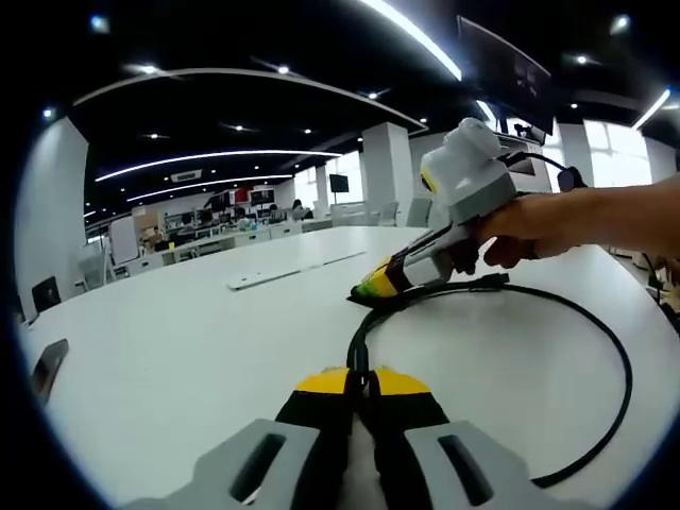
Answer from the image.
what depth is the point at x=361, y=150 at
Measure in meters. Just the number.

5.35

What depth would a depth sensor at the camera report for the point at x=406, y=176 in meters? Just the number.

4.39

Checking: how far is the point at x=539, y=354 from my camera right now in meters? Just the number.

0.11

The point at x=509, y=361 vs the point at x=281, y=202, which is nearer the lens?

point at x=509, y=361

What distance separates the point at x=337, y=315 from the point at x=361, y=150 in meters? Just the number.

5.92

